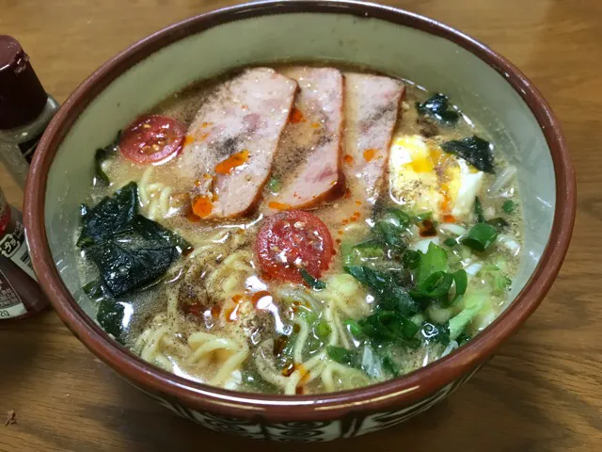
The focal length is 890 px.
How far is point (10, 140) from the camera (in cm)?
31.8
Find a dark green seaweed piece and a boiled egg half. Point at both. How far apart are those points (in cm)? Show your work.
Dark green seaweed piece: pixel (130, 265), depth ≈ 30.3 cm
Boiled egg half: pixel (432, 179), depth ≈ 32.4 cm
Offset in the image plane ≈ 11.1 cm
Depth offset = 32.4 - 30.3 = 2.1 cm
Total distance = sqrt(offset in the image plane^2 + depth offset^2) = sqrt(11.1^2 + 2.1^2) = 11.3 cm
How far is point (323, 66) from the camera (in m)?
0.369
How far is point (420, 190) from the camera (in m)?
0.321
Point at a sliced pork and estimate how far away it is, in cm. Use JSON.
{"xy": [234, 143], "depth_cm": 33.9}
